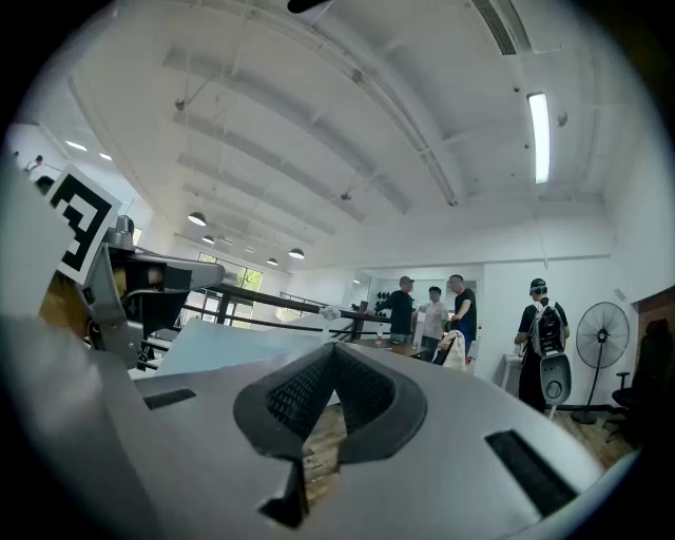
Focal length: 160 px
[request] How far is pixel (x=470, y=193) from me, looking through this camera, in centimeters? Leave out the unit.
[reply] 231
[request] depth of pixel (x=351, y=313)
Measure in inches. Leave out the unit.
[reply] 69
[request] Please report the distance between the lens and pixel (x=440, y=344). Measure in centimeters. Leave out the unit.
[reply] 116
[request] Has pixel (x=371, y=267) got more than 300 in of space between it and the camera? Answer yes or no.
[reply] No
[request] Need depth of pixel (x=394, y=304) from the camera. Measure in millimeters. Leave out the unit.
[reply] 2208
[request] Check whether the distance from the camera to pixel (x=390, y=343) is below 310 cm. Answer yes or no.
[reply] Yes
